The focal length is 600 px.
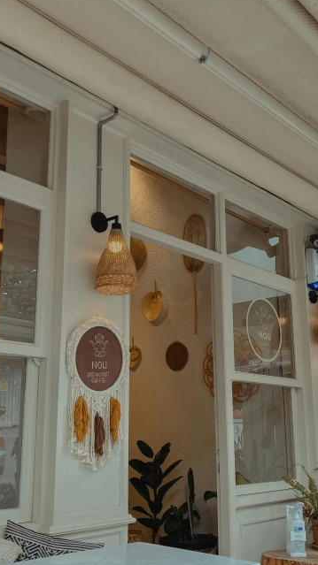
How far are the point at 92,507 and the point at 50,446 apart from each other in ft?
1.30

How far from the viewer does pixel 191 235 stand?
422 centimetres

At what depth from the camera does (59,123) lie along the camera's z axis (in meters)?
3.40

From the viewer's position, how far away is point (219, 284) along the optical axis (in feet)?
14.2

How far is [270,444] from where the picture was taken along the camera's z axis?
179 inches

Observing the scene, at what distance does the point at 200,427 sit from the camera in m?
5.53

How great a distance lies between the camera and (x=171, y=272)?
5.91m

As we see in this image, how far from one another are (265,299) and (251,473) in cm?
133

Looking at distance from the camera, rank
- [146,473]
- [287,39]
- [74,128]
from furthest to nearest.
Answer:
[146,473], [74,128], [287,39]

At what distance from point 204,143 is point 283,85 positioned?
62 centimetres

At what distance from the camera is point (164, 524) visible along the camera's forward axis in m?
5.02

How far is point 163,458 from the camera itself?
17.4 ft

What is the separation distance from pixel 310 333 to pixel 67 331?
2.51m

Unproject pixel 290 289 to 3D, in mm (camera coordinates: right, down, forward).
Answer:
(1088, 59, 4953)

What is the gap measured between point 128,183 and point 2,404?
1.52 metres

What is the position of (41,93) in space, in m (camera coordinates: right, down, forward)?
(-0.64, -1.04, 3.32)

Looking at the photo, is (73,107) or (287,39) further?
(73,107)

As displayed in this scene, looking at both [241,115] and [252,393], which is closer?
[241,115]

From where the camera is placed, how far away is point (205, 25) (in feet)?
9.09

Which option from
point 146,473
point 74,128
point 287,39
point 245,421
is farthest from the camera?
point 146,473

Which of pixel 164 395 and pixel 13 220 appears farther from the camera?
pixel 164 395

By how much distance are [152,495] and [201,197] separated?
9.54 ft

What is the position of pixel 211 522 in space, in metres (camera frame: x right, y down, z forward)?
(0.46, 2.11, 5.25)
